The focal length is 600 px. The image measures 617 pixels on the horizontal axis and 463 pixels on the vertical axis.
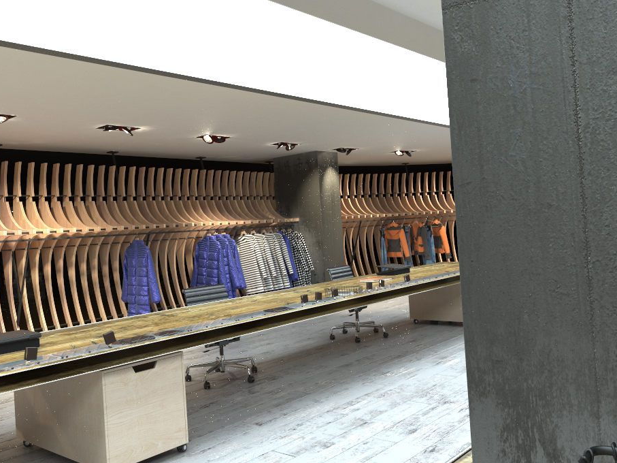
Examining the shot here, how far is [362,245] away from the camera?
45.6 ft

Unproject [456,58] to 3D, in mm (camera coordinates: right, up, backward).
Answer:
(249, 290, -1011)

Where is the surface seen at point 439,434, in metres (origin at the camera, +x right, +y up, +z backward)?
(0.83, -1.28, -3.86)

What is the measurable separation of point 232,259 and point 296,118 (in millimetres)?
2979

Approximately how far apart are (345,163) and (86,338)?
10.4 metres

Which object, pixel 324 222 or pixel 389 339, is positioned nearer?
pixel 389 339

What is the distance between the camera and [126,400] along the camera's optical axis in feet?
11.4

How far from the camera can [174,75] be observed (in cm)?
441

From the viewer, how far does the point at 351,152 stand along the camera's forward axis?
11.8 meters

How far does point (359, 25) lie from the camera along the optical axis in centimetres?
369

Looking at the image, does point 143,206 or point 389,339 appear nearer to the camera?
point 389,339

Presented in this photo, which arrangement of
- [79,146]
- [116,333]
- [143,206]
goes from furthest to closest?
[143,206] → [79,146] → [116,333]

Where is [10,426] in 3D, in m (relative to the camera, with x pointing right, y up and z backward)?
(-2.25, -1.47, -4.54)

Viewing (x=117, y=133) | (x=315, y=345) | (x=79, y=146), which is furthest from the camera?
(x=79, y=146)

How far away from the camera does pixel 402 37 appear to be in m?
4.08

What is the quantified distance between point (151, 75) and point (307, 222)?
639 cm

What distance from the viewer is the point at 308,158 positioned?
11.3 m

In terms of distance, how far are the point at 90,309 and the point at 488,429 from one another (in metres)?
8.61

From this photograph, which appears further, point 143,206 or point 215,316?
point 143,206

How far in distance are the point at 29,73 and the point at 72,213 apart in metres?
4.08

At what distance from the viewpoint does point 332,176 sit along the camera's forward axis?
37.7 feet

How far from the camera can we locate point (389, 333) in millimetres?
7464

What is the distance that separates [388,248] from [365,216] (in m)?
1.16
